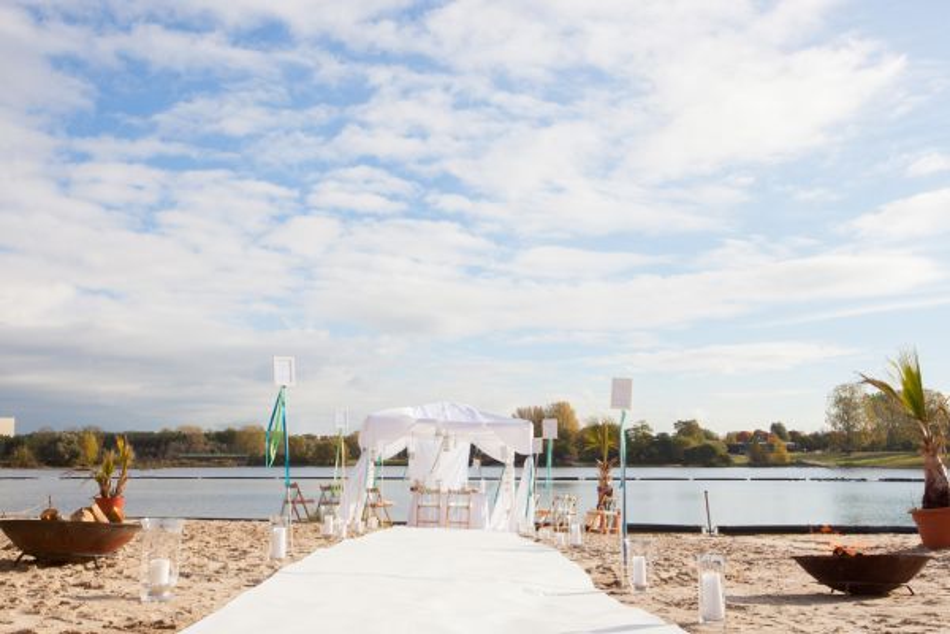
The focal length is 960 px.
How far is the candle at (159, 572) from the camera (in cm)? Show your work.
Endpoints: (159, 558), (159, 586)
Actual span ≈ 18.4 cm
Span in pixels = 586 − 558 = 28 px
Depth = focal length × actual span / span in pixels = 960 × 18.4 / 28 = 630.9 cm
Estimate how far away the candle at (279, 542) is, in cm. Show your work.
Endpoints: (278, 525), (278, 560)
Actual span ≈ 31.1 cm
Span in pixels = 560 − 525 = 35 px
Depth = focal length × actual span / span in pixels = 960 × 31.1 / 35 = 853.0 cm
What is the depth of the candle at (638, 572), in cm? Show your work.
Endpoints: (638, 555), (639, 589)
Actual span ≈ 25.6 cm
Span in pixels = √((639 − 638)² + (589 − 555)²) = 34 px
Depth = focal length × actual span / span in pixels = 960 × 25.6 / 34 = 722.8 cm
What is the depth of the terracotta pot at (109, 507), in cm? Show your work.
Endpoints: (94, 500), (125, 500)
Actual span ≈ 30.5 cm
Span in pixels = 125 − 94 = 31 px
Depth = focal length × actual span / span in pixels = 960 × 30.5 / 31 = 944.5 cm
